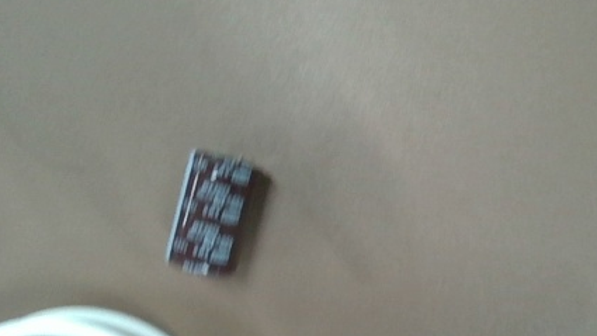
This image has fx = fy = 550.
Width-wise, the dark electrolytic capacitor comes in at 26 mm.
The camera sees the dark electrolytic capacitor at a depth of 212 mm.
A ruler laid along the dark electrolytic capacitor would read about 49 mm.
